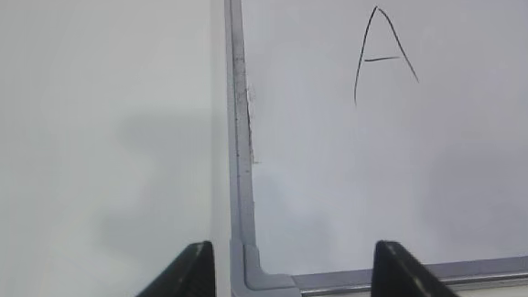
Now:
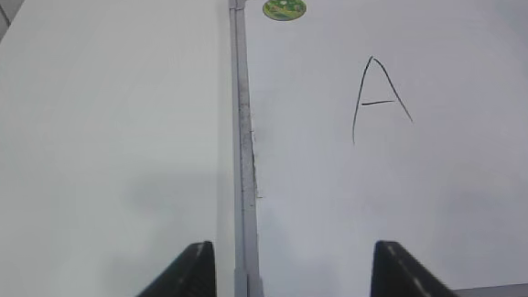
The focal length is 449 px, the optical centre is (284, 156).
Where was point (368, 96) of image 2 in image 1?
[372, 52]
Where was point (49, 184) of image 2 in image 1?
[32, 145]
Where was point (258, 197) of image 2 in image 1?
[254, 162]
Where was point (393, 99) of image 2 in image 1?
[399, 55]
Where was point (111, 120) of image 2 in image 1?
[95, 74]
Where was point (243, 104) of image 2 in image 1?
[238, 59]
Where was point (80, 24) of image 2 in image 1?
out of view
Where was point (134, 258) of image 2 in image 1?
[125, 225]
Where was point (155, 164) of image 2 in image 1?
[144, 124]
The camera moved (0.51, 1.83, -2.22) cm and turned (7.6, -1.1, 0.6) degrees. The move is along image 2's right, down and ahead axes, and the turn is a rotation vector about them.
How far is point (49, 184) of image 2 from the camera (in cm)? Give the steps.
In image 1: (32, 145)
Lens distortion: small
Corrected for the turn = (32, 145) rotated by (-7.6, 1.1, -0.6) degrees = (42, 207)
Disparity in y = 207 - 184 = 23 px
Pixels from centre = 207 - 156 = 51 px
Depth = (focal length * move down - pixels from centre * move ahead) / disparity = (449 * 1.83 - 51 * (-2.22)) / 23 = (821.67 - (-113.22)) / 23 = 934.89 / 23 = 40.6 cm
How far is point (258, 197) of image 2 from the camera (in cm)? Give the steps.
In image 1: (254, 162)
Lens distortion: small
Corrected for the turn = (254, 162) rotated by (-7.6, 1.1, -0.6) degrees = (263, 222)
Disparity in y = 222 - 197 = 25 px
Pixels from centre = 222 - 156 = 66 px
Depth = (focal length * move down - pixels from centre * move ahead) / disparity = (449 * 1.83 - 66 * (-2.22)) / 25 = (821.67 - (-146.52)) / 25 = 968.19 / 25 = 38.7 cm
